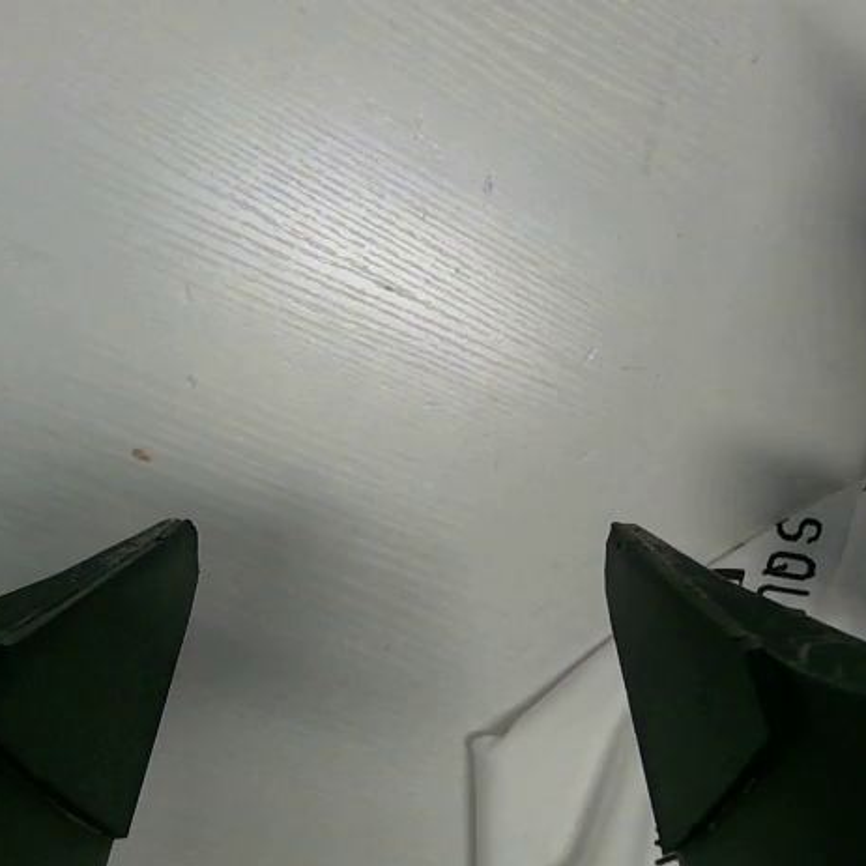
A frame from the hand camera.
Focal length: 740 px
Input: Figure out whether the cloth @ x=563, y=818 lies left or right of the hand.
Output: right
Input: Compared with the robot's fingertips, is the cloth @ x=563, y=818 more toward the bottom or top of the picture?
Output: bottom
